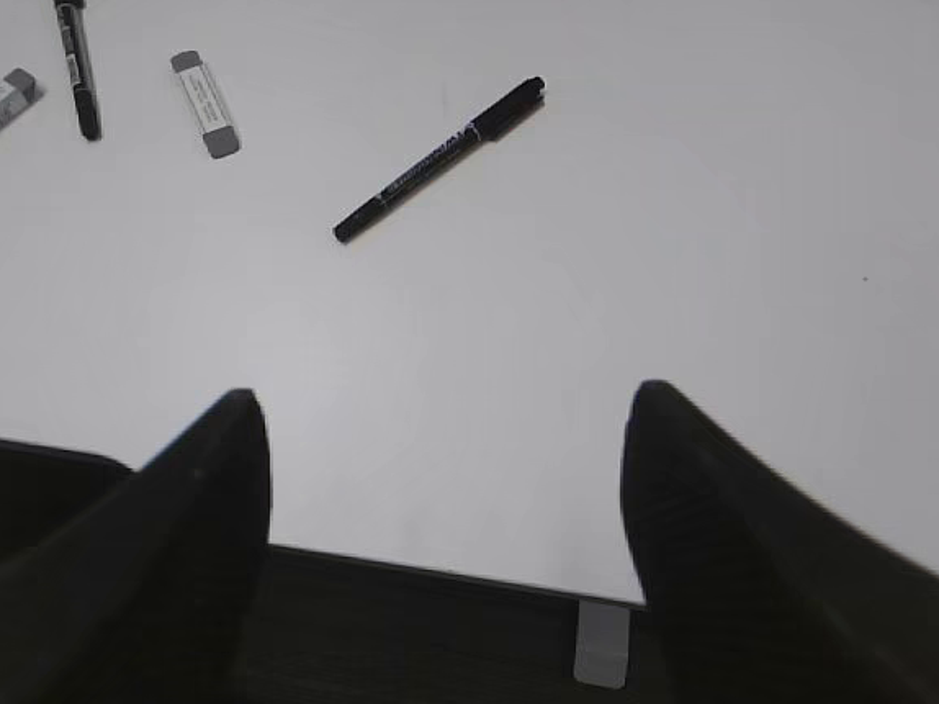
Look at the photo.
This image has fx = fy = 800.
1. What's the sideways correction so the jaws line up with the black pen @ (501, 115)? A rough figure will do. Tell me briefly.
Looks like 31 mm to the right.
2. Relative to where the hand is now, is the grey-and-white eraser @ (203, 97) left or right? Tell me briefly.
Hmm, left.
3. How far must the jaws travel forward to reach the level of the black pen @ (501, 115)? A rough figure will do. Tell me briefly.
305 mm more.
